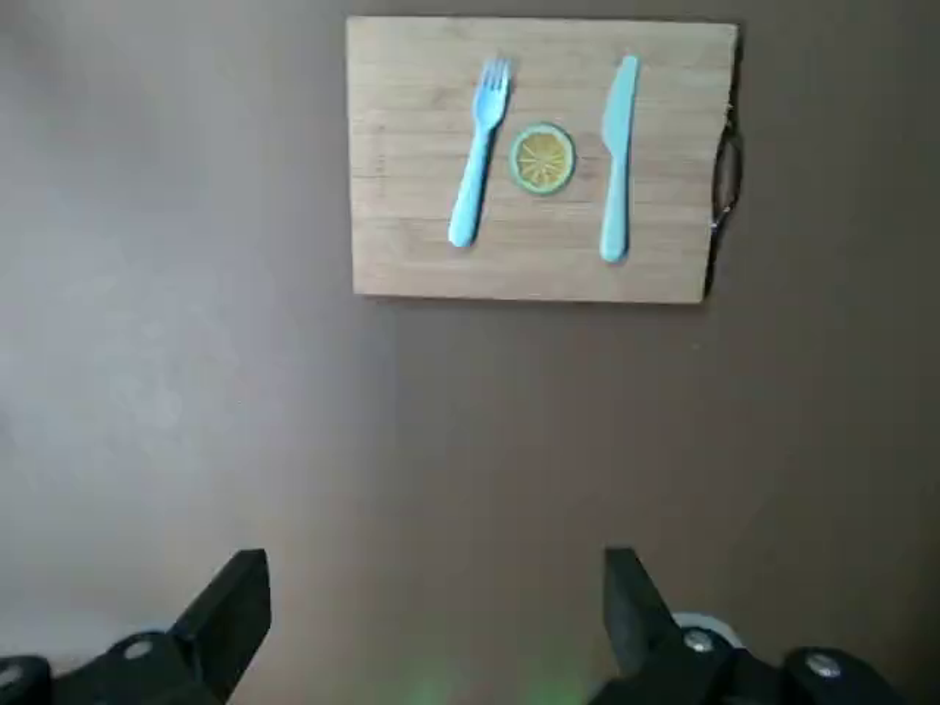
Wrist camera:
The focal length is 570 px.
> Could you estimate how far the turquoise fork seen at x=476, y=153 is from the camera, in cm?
50.2
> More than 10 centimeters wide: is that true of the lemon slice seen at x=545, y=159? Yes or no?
No.
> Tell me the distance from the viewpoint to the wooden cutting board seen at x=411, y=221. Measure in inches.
20.6
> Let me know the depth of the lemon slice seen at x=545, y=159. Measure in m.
0.504
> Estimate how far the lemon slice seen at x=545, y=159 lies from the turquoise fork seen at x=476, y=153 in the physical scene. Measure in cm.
6.2
